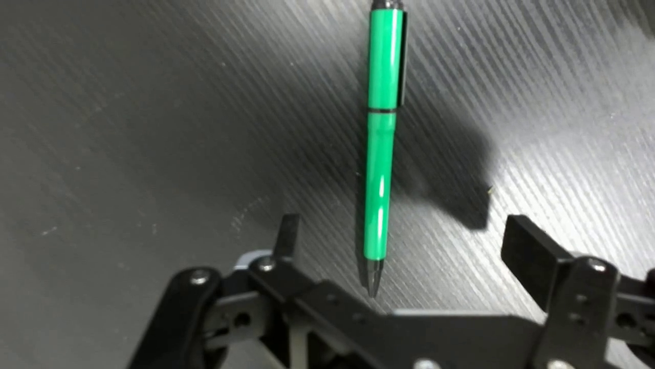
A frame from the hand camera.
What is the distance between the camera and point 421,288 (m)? 0.180
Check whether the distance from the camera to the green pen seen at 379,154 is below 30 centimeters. yes
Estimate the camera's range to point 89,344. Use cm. 18.9
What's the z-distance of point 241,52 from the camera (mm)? 147
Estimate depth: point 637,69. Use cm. 15.0
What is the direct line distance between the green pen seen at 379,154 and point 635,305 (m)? 0.094
